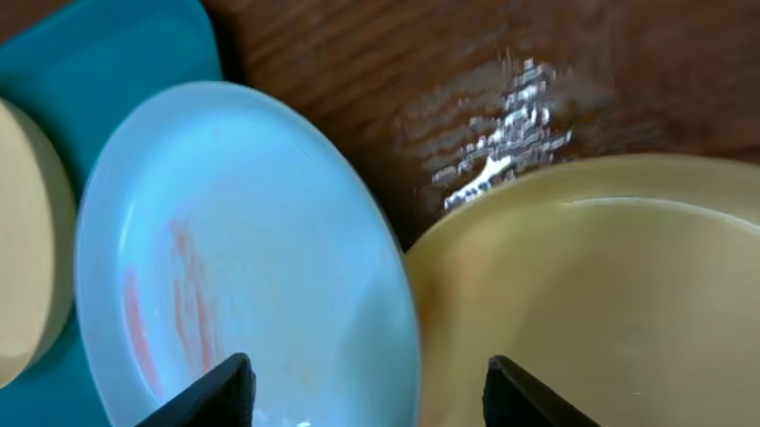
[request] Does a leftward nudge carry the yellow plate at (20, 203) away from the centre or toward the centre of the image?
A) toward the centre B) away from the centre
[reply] B
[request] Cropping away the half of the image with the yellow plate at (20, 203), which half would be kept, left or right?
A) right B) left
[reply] A
